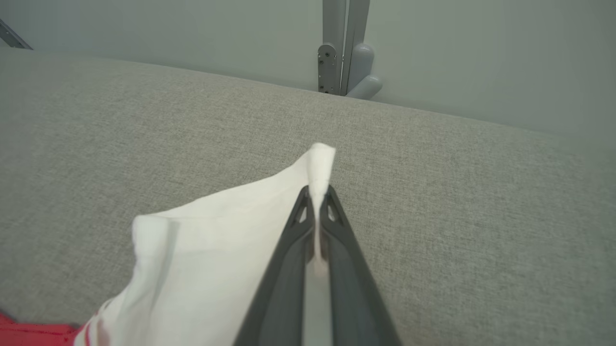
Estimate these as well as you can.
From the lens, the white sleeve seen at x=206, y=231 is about 13.8 centimetres away.
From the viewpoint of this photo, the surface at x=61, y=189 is 15.2 centimetres away.
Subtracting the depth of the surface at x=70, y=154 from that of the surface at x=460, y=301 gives -4.4 centimetres.
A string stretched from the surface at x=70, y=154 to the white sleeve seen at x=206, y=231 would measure 12.9 centimetres.
